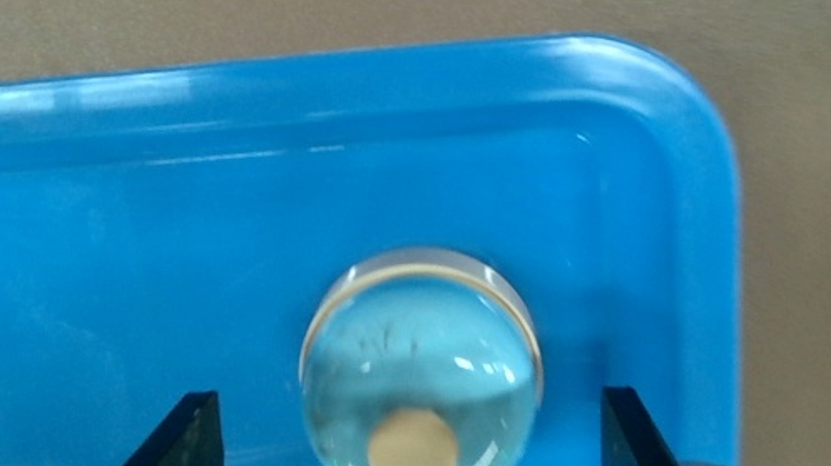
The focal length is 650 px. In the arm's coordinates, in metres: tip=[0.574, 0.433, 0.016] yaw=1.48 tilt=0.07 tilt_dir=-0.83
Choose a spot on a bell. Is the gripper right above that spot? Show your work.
Bell: pixel (422, 378)
Spot straight below the gripper: (411, 401)
Gap right in the picture: about 0.005 m
Gap up in the picture: about 0.014 m
Picture right, in the arm's axes = (cos(yaw), sin(yaw)) = (cos(1.48), sin(1.48)) = (0.091, 0.996)
Picture up, in the arm's axes = (-sin(yaw), cos(yaw)) = (-0.996, 0.091)
Move = gap right * picture right + gap up * picture up = 0.005 * (0.091, 0.996) + 0.014 * (-0.996, 0.091) = (-0.013, 0.006) m
New position = tip + move = (0.574, 0.433) + (-0.013, 0.006) = (0.561, 0.439) m
Length of the move = sqrt((-0.013)^2 + 0.006^2) = 0.014 m
Lined up (within 0.02 m)? 0.014 < 0.02, so yes
